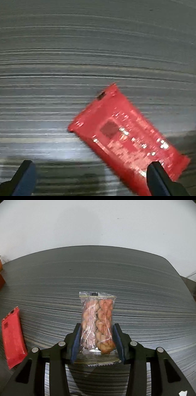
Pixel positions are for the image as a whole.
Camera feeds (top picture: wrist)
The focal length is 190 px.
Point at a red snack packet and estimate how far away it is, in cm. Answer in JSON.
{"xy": [127, 142], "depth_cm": 15.2}
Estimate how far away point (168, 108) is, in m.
0.188
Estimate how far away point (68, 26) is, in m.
0.198
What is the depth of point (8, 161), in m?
0.149
